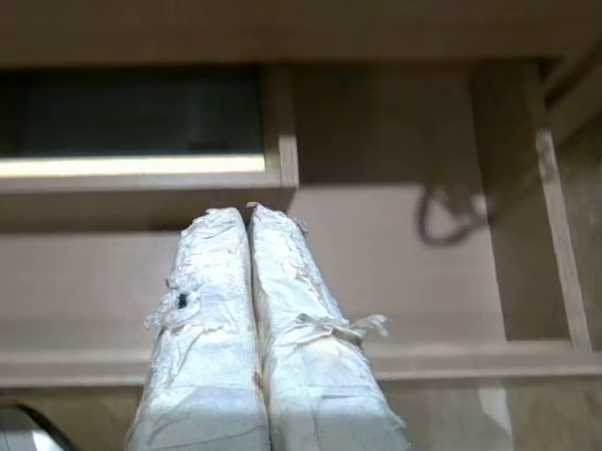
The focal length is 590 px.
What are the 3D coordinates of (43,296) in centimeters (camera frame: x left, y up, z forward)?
(30.8, -8.5, 65.9)

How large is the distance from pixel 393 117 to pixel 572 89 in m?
0.19

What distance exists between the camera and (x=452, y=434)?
80.5 cm

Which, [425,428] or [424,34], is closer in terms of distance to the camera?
[424,34]

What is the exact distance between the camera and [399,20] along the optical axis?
555 millimetres

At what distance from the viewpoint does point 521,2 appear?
21.63 inches

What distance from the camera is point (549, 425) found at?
0.83 metres

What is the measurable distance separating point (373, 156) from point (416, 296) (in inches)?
7.01

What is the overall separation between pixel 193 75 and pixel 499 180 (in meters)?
0.40

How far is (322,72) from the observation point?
77.8 centimetres

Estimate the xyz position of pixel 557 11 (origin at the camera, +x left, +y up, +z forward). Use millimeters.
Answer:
(-218, 186, 569)

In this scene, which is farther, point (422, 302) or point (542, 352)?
point (422, 302)

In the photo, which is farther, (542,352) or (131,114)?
(131,114)

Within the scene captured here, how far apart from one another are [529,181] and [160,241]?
40.8 centimetres

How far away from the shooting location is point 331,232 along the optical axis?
2.354 ft

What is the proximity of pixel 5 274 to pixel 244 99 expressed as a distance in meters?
0.38

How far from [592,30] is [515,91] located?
0.10m

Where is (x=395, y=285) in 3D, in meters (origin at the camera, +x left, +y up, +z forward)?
(-0.105, -0.071, 0.707)

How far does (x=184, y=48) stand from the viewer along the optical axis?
1.818 feet

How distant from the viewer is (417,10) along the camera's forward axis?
545 mm

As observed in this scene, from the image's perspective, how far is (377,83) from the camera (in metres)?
0.78
